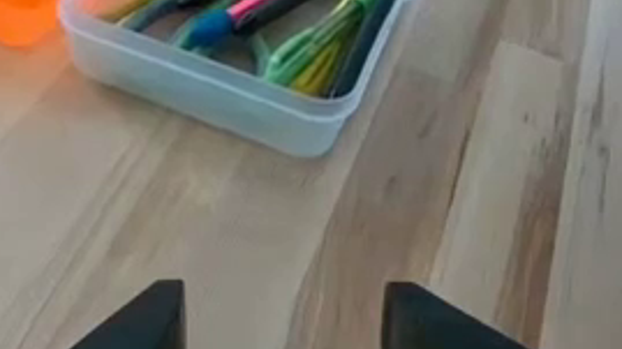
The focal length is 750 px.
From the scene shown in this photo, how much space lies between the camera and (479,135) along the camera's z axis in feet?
1.161

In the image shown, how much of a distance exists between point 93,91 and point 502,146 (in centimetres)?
18.6

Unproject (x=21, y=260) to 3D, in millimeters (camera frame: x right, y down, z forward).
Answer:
(-104, 31, 259)

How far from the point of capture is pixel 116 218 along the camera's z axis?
0.280m

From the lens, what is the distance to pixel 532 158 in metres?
0.351

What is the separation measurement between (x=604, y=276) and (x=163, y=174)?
0.182 metres

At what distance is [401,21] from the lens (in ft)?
1.322

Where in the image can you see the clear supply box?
(257, 1)

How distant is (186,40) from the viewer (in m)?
0.329

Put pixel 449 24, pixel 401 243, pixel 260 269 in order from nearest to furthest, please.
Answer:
pixel 260 269, pixel 401 243, pixel 449 24

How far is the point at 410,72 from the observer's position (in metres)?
0.376

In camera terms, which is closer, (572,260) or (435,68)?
(572,260)

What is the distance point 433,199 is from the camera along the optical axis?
321mm

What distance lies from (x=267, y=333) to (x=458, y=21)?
22.5cm

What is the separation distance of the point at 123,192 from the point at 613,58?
0.274m

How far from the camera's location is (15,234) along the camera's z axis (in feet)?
0.871

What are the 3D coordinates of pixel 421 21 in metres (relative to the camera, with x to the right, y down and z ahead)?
(0.057, -0.081, 0.407)

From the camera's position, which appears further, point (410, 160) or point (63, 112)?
point (410, 160)
